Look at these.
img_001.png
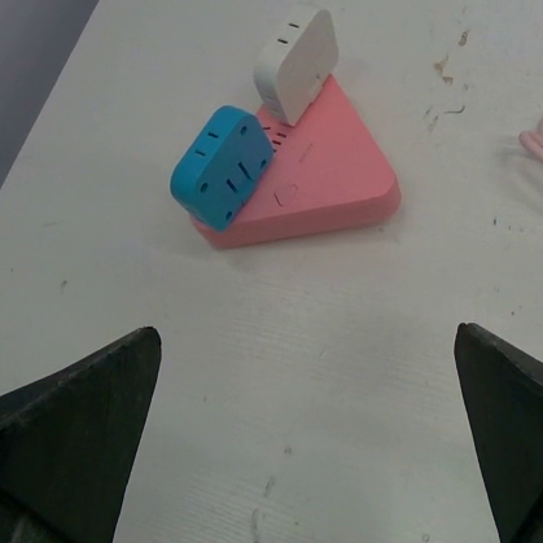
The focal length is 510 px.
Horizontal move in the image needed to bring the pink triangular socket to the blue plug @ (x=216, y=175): left.
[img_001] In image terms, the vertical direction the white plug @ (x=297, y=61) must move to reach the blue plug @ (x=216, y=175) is down.
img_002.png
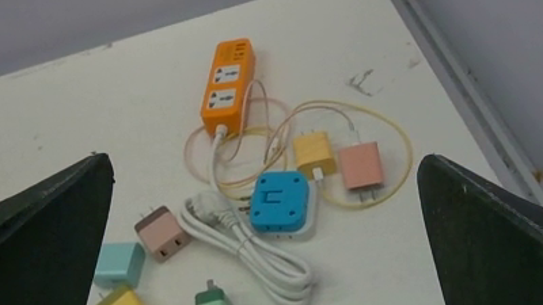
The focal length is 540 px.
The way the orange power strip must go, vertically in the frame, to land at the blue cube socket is down.
